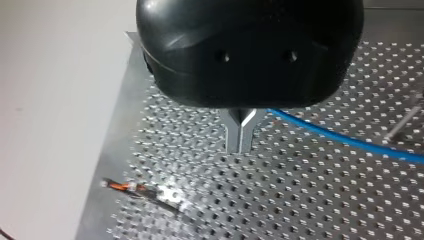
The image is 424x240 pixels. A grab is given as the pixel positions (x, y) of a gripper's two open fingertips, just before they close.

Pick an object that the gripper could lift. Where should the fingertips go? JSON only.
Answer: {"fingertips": [[129, 207], [136, 175]]}

